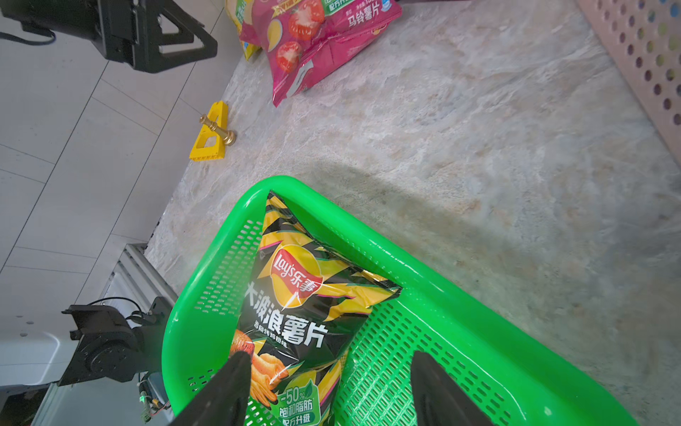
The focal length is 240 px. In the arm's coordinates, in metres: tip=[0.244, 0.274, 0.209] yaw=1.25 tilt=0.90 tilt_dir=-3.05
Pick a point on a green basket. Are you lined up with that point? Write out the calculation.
Green basket: at (507, 385)
Going straight down, the gripper lands at: (413, 333)
Gap right in the image ≈ 0.076 m
Gap up in the image ≈ -0.037 m
Image right, in the arm's axes = (cos(yaw), sin(yaw)) = (cos(1.25), sin(1.25)) = (0.315, 0.949)
Image up, in the arm's axes = (-sin(yaw), cos(yaw)) = (-0.949, 0.315)
Move = gap right × image right + gap up × image up = 0.076 × (0.315, 0.949) + (-0.037) × (-0.949, 0.315) = (0.059, 0.060) m
Target = tip + move = (0.244, 0.274) + (0.059, 0.060) = (0.303, 0.334) m
Distance to move = √(0.059² + 0.060²) = 0.084 m
Lined up (within 0.02 m)? 0.084 ≥ 0.02, so no
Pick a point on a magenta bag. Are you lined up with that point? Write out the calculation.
Magenta bag: at (310, 34)
Going straight down, the gripper lands at: (413, 333)
Gap right in the image ≈ -0.087 m
Gap up in the image ≈ 0.370 m
Image right, in the arm's axes = (cos(yaw), sin(yaw)) = (cos(1.25), sin(1.25)) = (0.315, 0.949)
Image up, in the arm's axes = (-sin(yaw), cos(yaw)) = (-0.949, 0.315)
Move = gap right × image right + gap up × image up = -0.087 × (0.315, 0.949) + 0.370 × (-0.949, 0.315) = (-0.379, 0.034) m
Target = tip + move = (0.244, 0.274) + (-0.379, 0.034) = (-0.135, 0.308) m
Distance to move = √((-0.379)² + 0.034²) = 0.381 m
Lined up (within 0.02 m)? 0.381 ≥ 0.02, so no
